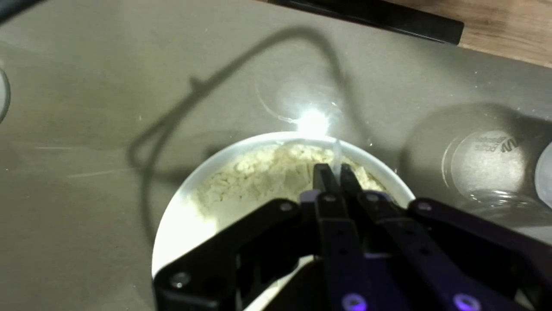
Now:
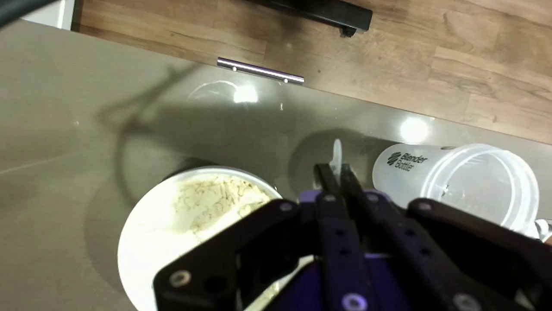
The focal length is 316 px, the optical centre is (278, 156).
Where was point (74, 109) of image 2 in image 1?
[125, 66]
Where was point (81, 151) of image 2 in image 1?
[128, 119]
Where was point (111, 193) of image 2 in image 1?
[158, 176]
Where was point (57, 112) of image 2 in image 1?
[106, 68]
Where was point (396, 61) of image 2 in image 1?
hidden
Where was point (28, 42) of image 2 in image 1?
out of view
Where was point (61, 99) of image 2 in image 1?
[112, 53]
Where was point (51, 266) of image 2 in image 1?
[78, 267]
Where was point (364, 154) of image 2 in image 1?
[521, 144]
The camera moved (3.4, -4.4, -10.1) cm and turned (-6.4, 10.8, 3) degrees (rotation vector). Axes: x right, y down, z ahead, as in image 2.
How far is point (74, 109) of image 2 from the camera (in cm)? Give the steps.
Match in image 1: (125, 66)
Lens distortion: small
With the camera's turn undone = (125, 66) rotated by (6.4, -10.8, -3) degrees = (28, 23)
Shift in y = 23 - 109 = -86 px
Pixels from centre = 23 - 156 = -133 px
Depth = (focal length * move down - pixels from centre * move ahead) / shift = (316 * (-4.4) - (-133) * (-10.1)) / (-86) = (-1390.4 - 1343.3) / (-86) = -2733.7 / (-86) = 31.8 cm
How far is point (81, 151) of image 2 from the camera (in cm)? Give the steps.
Match in image 1: (128, 119)
Lens distortion: small
With the camera's turn undone = (128, 119) rotated by (6.4, -10.8, -3) degrees = (40, 87)
Shift in y = 87 - 151 = -64 px
Pixels from centre = 87 - 156 = -69 px
Depth = (focal length * move down - pixels from centre * move ahead) / shift = (316 * (-4.4) - (-69) * (-10.1)) / (-64) = (-1390.4 - 696.9) / (-64) = -2087.3 / (-64) = 32.6 cm
